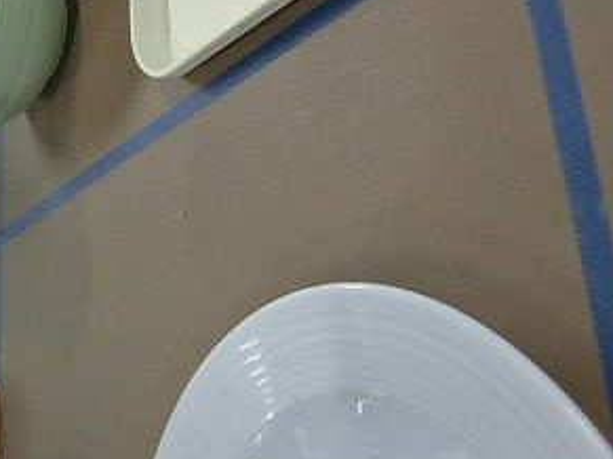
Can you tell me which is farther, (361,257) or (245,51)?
(245,51)

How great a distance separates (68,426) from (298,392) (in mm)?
219

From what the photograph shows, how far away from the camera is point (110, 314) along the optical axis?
1.506ft

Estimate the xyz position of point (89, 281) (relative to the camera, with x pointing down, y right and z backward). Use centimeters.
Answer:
(2.6, -10.8, -48.0)

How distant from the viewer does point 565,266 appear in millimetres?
268

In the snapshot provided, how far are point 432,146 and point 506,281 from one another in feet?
0.165

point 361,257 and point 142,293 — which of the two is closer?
point 361,257

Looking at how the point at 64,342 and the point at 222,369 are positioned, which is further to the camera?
the point at 64,342

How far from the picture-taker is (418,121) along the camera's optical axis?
12.34 inches

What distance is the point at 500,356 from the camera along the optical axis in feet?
0.784

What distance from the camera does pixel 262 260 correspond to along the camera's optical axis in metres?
0.370

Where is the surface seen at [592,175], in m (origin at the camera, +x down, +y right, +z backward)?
(-0.014, 0.073, -0.263)

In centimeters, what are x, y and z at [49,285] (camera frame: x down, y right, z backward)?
(3.1, -13.8, -51.5)

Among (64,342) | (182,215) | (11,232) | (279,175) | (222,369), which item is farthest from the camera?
(11,232)

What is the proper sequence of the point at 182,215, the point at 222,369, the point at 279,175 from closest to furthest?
the point at 222,369
the point at 279,175
the point at 182,215

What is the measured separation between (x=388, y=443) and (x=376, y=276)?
58 mm

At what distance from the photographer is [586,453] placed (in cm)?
21.9

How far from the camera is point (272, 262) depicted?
366 mm

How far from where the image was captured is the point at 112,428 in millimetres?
446

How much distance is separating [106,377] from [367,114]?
7.91 inches

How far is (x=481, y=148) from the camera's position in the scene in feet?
0.961

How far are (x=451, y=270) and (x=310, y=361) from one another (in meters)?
0.050

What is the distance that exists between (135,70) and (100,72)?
1.57 inches
